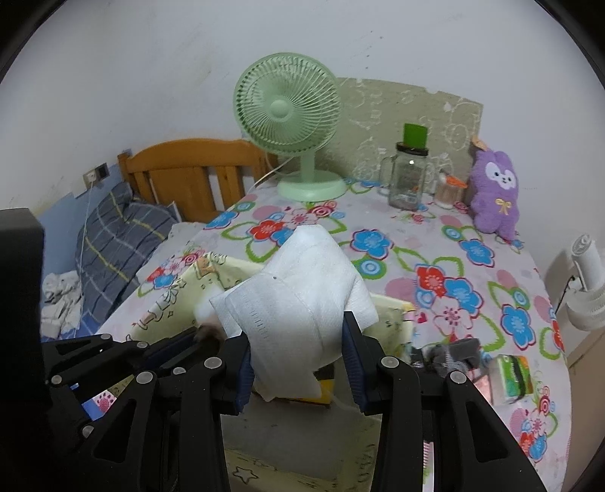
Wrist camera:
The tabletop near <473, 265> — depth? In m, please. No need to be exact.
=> Maybe 0.32 m.
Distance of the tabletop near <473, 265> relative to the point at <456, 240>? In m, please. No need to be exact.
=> My estimate is 0.07 m.
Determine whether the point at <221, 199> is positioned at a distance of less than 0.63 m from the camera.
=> no
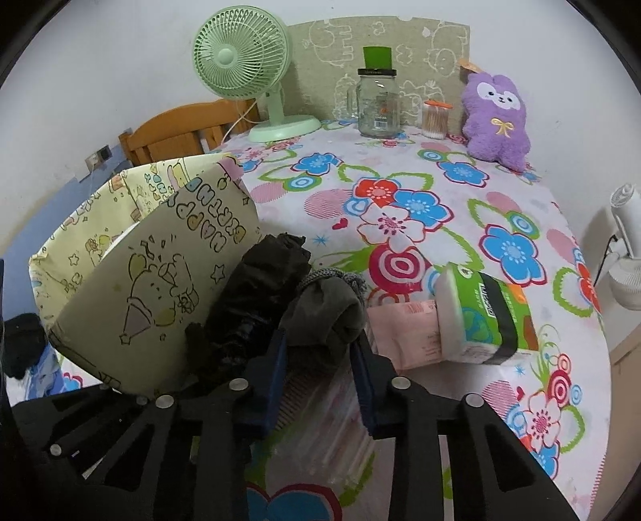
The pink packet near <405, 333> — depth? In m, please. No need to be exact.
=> Maybe 0.13 m.
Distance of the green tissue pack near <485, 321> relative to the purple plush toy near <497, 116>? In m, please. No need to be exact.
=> My estimate is 0.41 m.
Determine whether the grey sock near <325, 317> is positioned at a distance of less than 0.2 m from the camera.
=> yes
